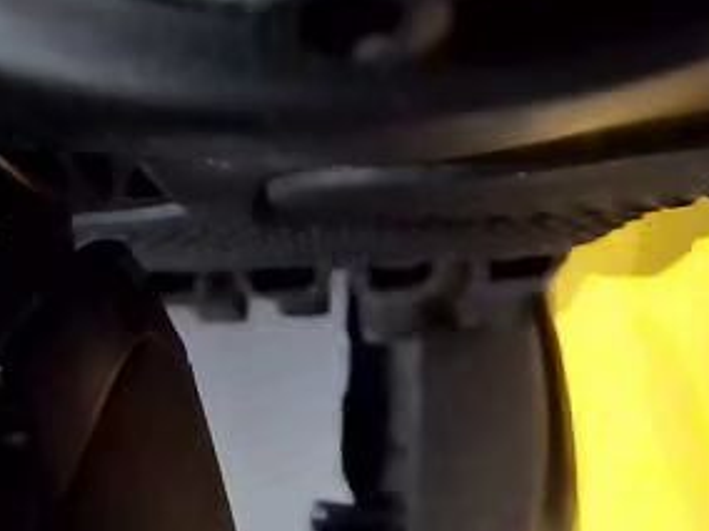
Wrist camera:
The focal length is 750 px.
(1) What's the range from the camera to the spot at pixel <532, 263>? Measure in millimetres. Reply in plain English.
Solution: The z-distance from the camera to the spot at pixel <532, 263> is 97 mm.
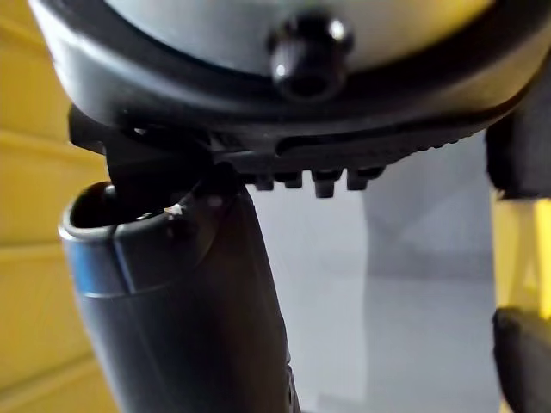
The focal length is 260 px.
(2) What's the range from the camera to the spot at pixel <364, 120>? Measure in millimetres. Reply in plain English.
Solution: The z-distance from the camera to the spot at pixel <364, 120> is 63 mm.
